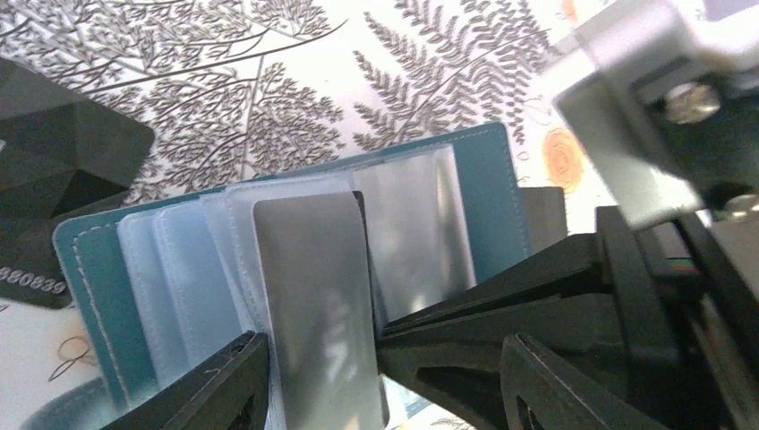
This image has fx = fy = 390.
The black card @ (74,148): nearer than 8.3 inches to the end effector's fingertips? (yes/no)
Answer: Yes.
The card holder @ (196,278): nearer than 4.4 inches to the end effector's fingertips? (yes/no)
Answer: Yes.
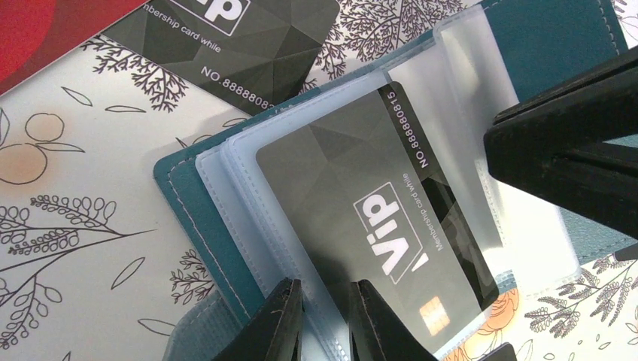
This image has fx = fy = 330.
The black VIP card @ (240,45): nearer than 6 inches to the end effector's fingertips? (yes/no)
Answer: Yes.
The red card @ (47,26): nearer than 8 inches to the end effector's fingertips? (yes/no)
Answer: Yes.
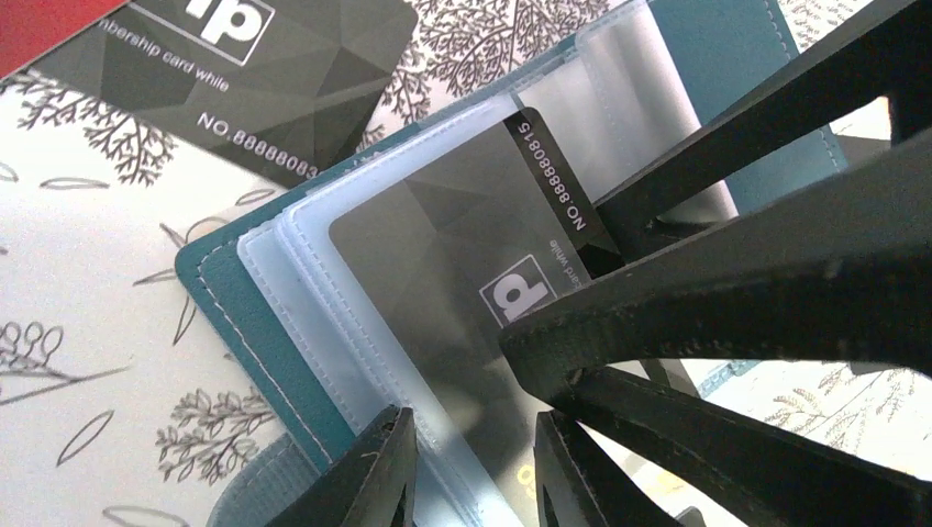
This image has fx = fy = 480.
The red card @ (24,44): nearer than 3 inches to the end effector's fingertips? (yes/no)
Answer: No.
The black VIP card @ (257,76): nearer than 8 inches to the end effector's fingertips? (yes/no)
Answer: Yes.
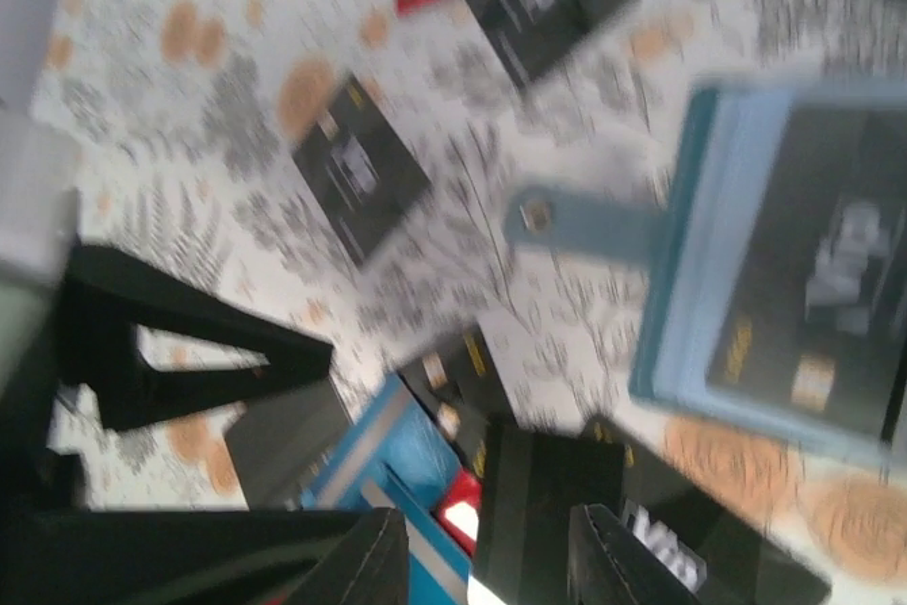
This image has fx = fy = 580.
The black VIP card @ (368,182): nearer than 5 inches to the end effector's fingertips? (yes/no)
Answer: No.
